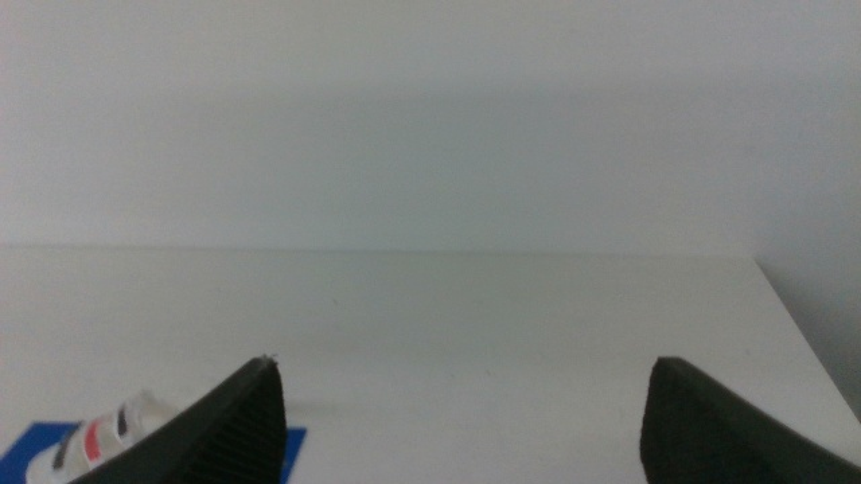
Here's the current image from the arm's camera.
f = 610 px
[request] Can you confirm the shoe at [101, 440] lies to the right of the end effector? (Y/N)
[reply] N
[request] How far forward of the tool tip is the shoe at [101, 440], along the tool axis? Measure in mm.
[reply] Around 225 millimetres forward.
